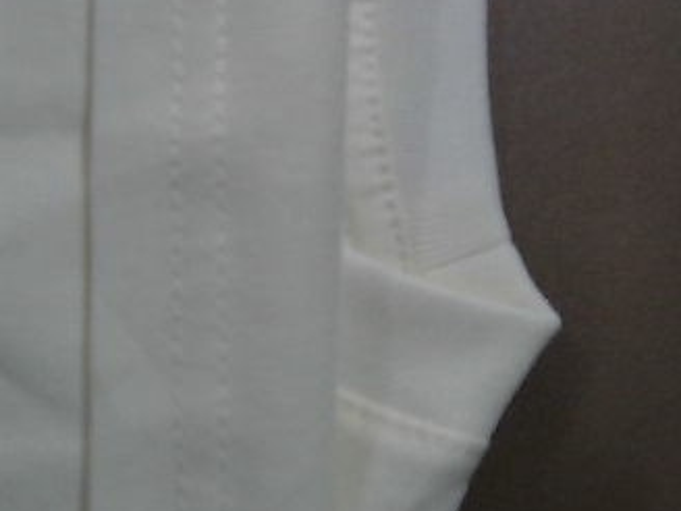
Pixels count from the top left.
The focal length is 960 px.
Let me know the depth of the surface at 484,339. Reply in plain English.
The distance from the camera to the surface at 484,339 is 0.147 metres.
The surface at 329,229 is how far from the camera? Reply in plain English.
The surface at 329,229 is at a depth of 0.144 metres.
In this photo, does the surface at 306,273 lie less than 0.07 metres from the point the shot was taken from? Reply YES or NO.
NO
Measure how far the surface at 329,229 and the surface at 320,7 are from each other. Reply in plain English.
Going straight from the surface at 329,229 to the surface at 320,7 covers 0.033 metres.
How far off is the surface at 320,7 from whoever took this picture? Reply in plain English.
The range from the camera to the surface at 320,7 is 0.145 metres.
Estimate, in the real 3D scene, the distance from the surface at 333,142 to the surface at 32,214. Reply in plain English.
The Euclidean distance from the surface at 333,142 to the surface at 32,214 measures 0.045 metres.
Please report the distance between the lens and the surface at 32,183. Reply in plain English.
In camera coordinates, the surface at 32,183 has a depth of 0.138 metres.
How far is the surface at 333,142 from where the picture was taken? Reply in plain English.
The range from the camera to the surface at 333,142 is 0.144 metres.
